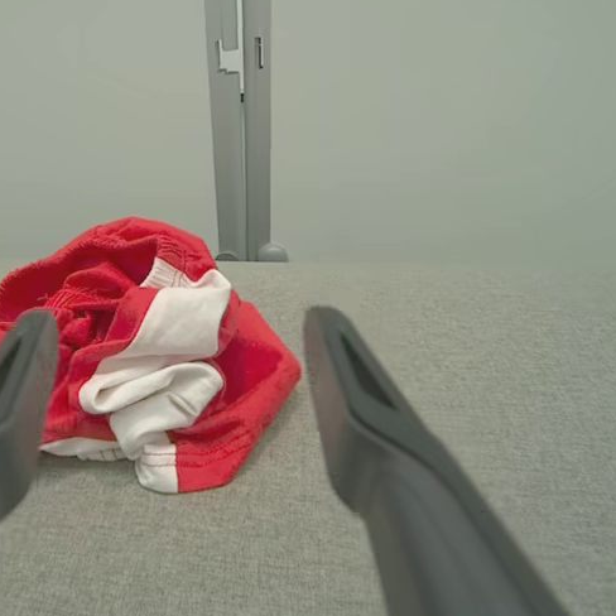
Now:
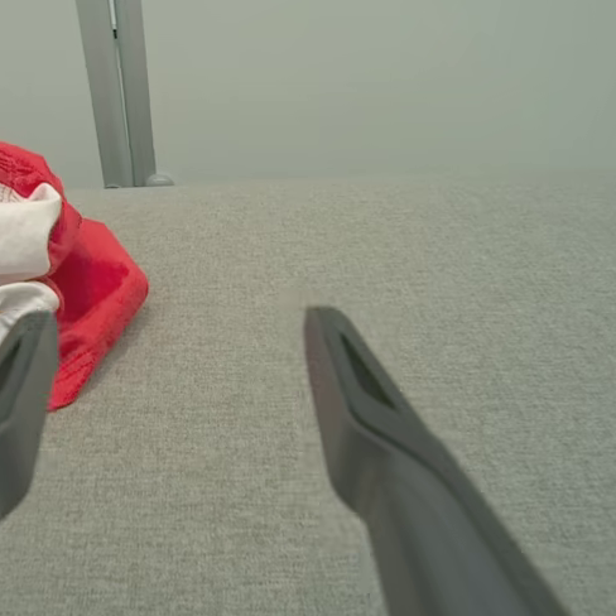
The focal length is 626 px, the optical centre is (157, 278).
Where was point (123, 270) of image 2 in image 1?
[276, 355]
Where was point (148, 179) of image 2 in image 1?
[262, 249]
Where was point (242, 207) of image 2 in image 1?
[380, 293]
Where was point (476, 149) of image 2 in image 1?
[610, 239]
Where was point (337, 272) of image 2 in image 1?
[487, 370]
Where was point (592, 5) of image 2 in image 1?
out of view
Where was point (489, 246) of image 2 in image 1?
out of view
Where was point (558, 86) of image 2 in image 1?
out of view
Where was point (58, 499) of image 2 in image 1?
[223, 579]
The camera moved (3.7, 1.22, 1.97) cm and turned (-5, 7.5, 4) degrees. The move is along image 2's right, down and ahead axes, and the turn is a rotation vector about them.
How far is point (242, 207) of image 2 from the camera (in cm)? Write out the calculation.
Same point in image 1: (380, 293)
Lens distortion: small
Without the rotation = (380, 293) rotated by (5, -7.5, -4) degrees = (290, 226)
Parallax in x = 290 - 242 = 48 px
Pixels from centre = 290 - 157 = 133 px
Depth = (focal length * move right - pixels from centre * move ahead) / parallax = (626 * 3.7 - 133 * 1.97) / 48 = (2316.2 - 262.01) / 48 = 2054.19 / 48 = 42.8 cm
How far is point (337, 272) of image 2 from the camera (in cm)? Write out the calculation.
Same point in image 1: (487, 370)
Lens distortion: small
Without the rotation = (487, 370) rotated by (5, -7.5, -4) degrees = (390, 292)
Parallax in x = 390 - 337 = 53 px
Pixels from centre = 390 - 157 = 233 px
Depth = (focal length * move right - pixels from centre * move ahead) / parallax = (626 * 3.7 - 233 * 1.97) / 53 = (2316.2 - 459.01) / 53 = 1857.19 / 53 = 35.0 cm
